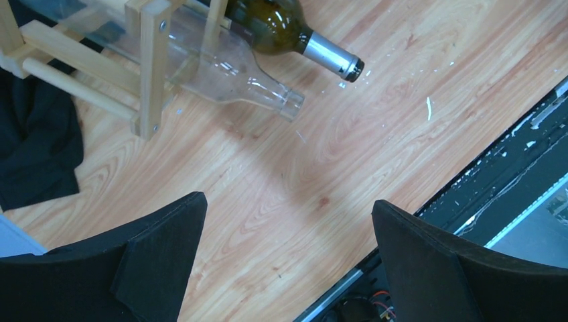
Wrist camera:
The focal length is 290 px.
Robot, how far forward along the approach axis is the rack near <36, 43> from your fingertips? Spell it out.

fourteen centimetres

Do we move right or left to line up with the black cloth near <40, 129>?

left

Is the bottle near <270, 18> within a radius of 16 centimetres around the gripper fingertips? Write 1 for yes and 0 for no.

0

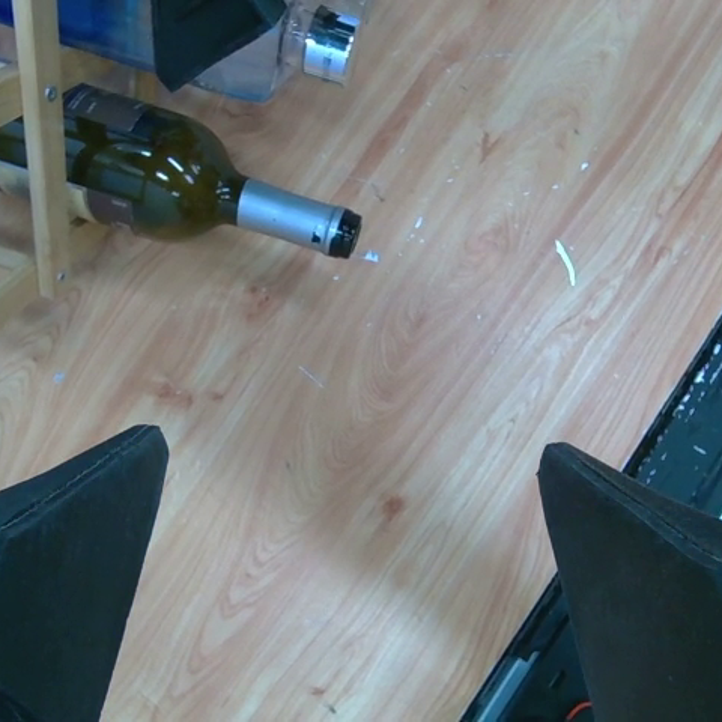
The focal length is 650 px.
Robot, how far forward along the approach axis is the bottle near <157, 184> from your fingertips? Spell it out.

twenty-two centimetres

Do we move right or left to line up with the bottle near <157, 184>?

left

